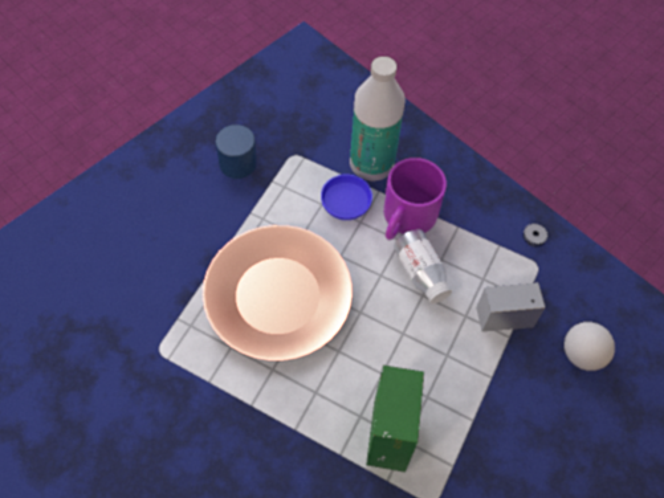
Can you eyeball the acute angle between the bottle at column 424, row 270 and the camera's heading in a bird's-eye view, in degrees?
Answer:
27 degrees
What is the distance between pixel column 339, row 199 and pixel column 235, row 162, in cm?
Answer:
15.3 cm
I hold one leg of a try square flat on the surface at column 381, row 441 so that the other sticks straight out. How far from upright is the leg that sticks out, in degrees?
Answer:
88 degrees
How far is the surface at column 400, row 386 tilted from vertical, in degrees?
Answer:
90 degrees
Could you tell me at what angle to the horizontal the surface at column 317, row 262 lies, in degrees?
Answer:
23 degrees
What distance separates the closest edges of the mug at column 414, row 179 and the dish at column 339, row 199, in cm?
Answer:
1.7 cm
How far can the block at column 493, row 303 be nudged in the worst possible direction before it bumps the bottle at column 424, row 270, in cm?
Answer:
3.5 cm
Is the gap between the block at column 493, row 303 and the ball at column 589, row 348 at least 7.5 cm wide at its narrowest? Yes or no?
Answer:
no
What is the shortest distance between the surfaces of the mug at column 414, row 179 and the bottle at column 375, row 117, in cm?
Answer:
2.8 cm
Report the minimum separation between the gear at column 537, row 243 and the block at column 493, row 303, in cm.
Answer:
8.4 cm
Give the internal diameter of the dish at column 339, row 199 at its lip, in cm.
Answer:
6.7 cm
